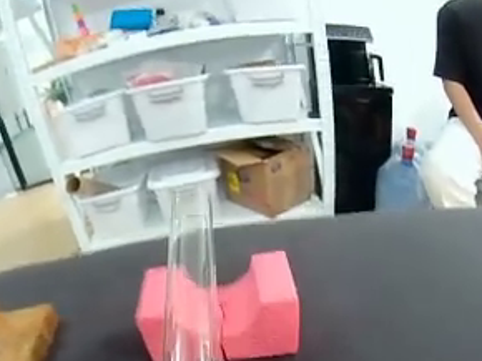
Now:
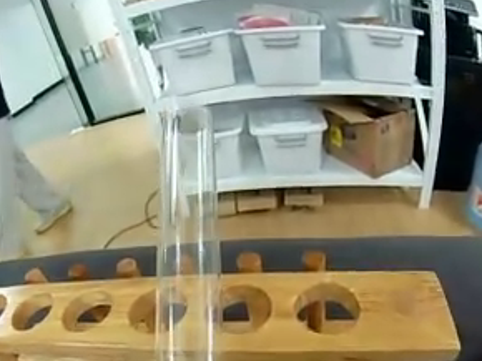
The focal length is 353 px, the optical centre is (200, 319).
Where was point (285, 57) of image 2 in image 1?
[171, 110]
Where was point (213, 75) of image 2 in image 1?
[109, 136]
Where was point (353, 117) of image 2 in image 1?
[241, 160]
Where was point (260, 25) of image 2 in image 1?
[146, 83]
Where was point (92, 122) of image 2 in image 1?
[24, 186]
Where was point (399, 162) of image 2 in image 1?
[297, 198]
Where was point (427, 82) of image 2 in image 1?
[316, 114]
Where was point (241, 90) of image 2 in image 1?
[135, 148]
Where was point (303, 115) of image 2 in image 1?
[198, 165]
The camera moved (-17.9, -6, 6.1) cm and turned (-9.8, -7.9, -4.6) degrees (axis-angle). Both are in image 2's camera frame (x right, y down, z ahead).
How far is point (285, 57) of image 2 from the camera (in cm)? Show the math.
Same point in image 1: (171, 110)
Lens distortion: too large to triangulate
Depth ≈ 92.1 cm
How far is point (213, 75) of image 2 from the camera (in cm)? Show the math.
Same point in image 1: (109, 136)
Lens distortion: too large to triangulate
Depth ≈ 106.0 cm
